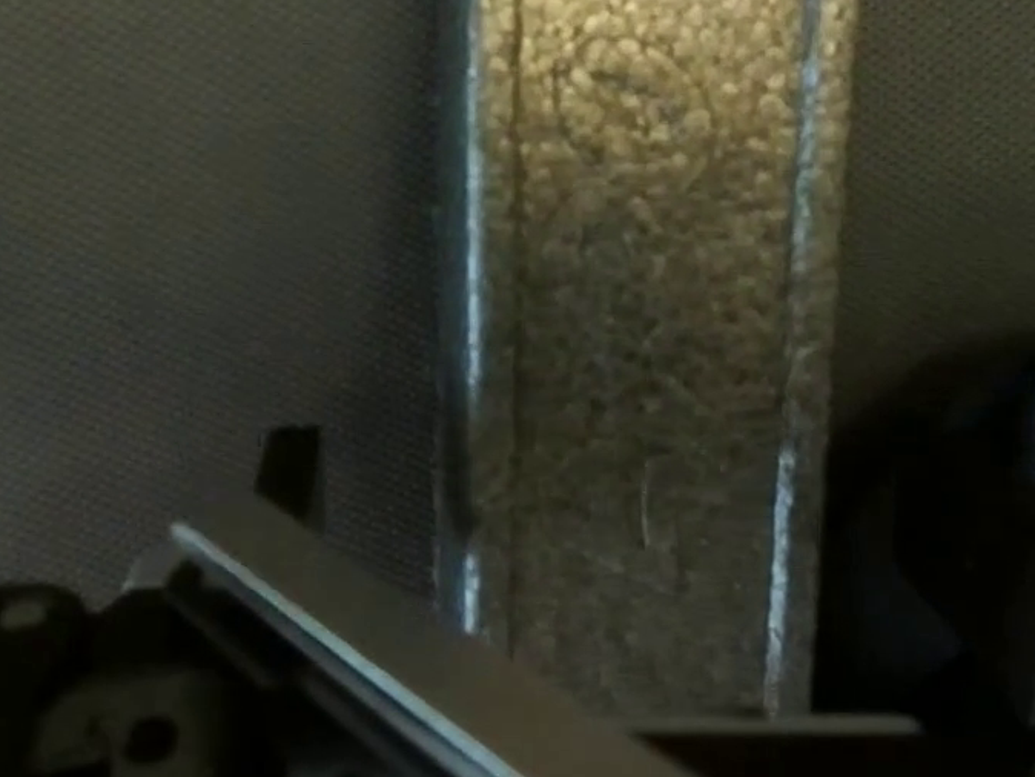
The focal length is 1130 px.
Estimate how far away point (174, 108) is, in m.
0.15
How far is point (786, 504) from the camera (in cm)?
14.8
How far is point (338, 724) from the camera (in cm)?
9.7
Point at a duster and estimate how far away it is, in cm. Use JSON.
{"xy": [648, 263], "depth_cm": 14.1}
